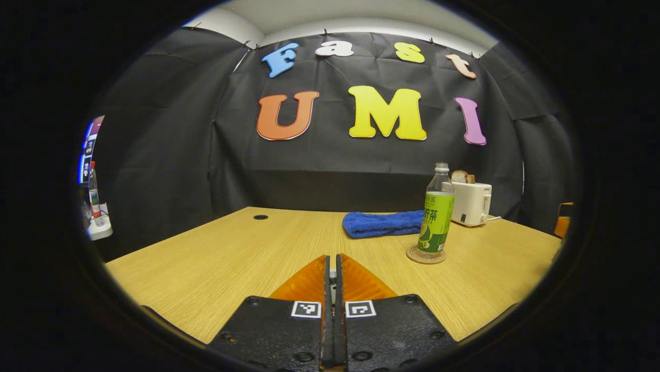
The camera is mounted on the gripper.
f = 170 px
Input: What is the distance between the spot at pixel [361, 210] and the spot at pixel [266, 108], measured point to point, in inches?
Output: Straight line: 27 in.
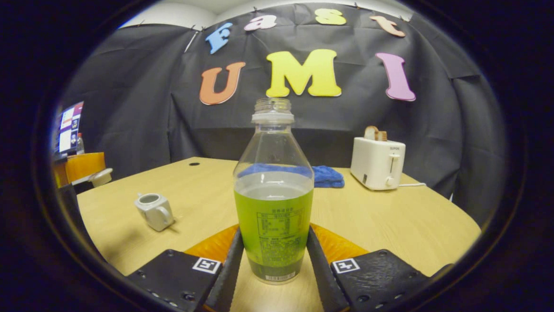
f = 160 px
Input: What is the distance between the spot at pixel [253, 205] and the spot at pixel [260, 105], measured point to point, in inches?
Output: Straight line: 3 in.
